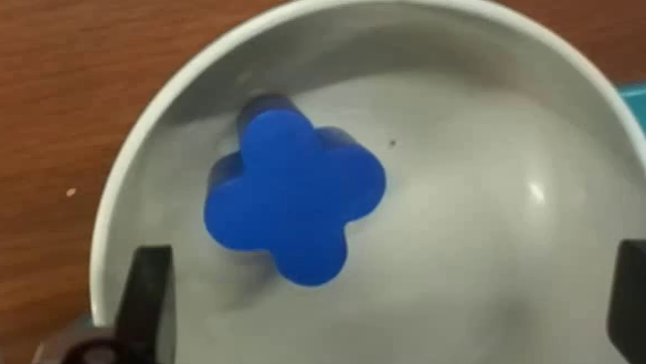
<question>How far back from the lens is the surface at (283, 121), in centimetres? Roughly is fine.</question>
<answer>Approx. 20 centimetres.</answer>
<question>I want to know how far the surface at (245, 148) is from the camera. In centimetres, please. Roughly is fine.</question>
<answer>Approx. 20 centimetres.</answer>
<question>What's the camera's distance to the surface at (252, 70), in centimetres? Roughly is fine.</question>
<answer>Approx. 20 centimetres.</answer>
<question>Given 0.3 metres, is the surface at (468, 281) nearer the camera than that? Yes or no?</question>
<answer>Yes.</answer>
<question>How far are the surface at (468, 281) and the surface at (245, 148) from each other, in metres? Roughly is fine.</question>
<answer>Approx. 0.07 metres.</answer>
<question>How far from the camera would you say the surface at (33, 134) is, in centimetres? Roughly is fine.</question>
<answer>Approx. 23 centimetres.</answer>
